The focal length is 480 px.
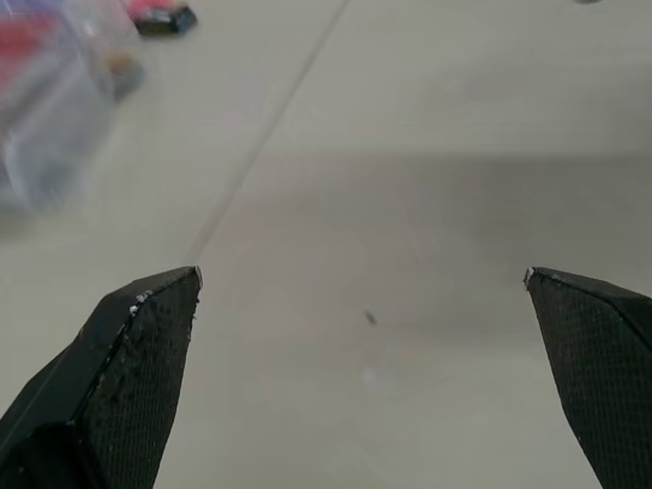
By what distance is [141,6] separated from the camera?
1.339 feet

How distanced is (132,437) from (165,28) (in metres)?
0.378

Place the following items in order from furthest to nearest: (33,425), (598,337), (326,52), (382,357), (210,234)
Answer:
(326,52) → (210,234) → (382,357) → (598,337) → (33,425)

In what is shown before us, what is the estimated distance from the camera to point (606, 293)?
0.252ft

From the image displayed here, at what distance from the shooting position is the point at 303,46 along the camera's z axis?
1.113ft

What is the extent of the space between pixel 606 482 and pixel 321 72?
0.284 metres

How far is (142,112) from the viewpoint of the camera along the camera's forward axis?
0.318 m

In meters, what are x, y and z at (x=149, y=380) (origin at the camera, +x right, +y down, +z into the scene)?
(-0.027, 0.021, 0.072)

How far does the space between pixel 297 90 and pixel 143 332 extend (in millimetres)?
256

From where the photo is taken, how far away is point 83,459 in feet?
0.187

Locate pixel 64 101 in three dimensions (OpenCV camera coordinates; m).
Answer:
(-0.148, -0.081, 0.265)

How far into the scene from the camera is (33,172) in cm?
24.2

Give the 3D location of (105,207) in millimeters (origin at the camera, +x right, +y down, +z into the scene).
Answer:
(-123, -21, 262)

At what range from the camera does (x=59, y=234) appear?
0.835 feet

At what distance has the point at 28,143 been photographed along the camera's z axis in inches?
9.66

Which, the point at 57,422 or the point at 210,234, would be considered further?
the point at 210,234

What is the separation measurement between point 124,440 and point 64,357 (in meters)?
0.014

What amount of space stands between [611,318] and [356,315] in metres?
0.110

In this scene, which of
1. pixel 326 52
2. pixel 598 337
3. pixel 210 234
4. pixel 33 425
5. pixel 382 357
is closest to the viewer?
pixel 33 425

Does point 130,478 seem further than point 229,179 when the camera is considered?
No

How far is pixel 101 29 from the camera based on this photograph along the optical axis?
33.5 centimetres

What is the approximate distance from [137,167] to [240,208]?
8.5 centimetres

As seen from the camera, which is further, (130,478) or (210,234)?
(210,234)
